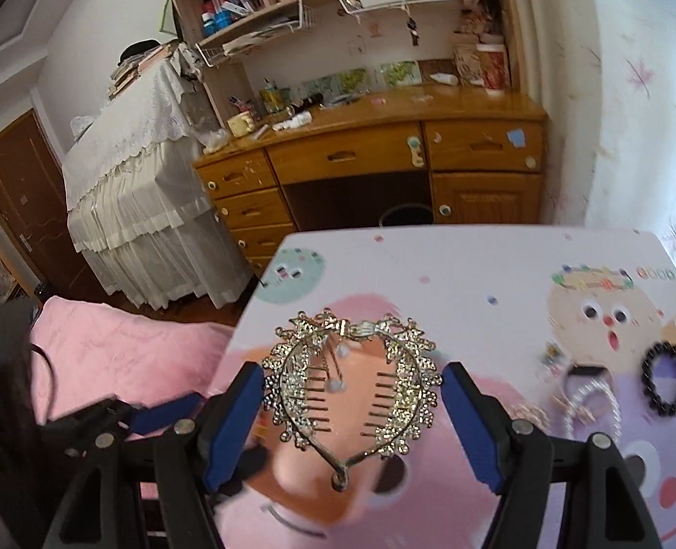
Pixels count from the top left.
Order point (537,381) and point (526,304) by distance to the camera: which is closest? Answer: point (537,381)
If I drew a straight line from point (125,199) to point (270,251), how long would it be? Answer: 76.7 cm
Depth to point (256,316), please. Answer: 41.0 cm
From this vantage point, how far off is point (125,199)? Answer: 111.2 cm
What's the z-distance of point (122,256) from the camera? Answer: 139.8 cm
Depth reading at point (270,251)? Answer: 124.2 cm
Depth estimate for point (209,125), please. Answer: 111.4 cm
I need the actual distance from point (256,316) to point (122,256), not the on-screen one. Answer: 150.3 cm
